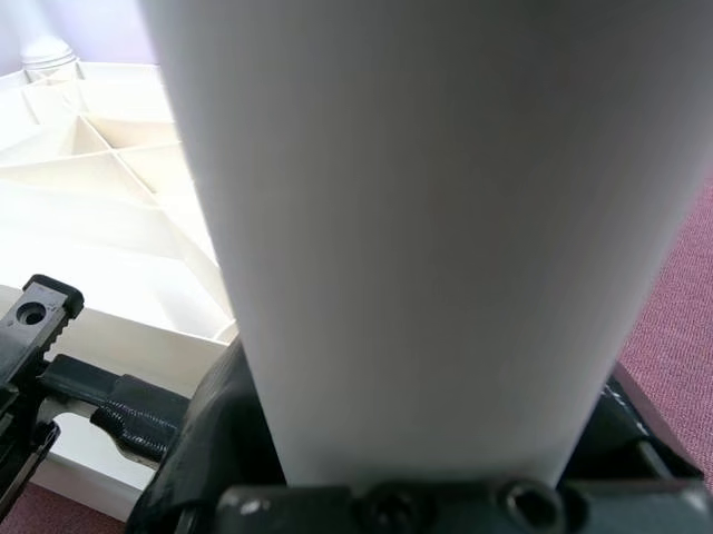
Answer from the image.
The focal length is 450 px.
the surface at <373, 378> or the surface at <339, 27> in front - The surface at <339, 27>.
spatial distance the surface at <75, 382> to the surface at <666, 399> - 240 mm.
the surface at <666, 399>/the surface at <351, 395> farther from lens - The surface at <666, 399>.
d(the surface at <345, 510>, the surface at <373, 378>) - 17 mm.
direct distance the surface at <487, 145>–the surface at <339, 27> - 18 mm.
the surface at <487, 145> distance from viewpoint - 44 mm.
the surface at <75, 382> z distance from camera - 122 mm.
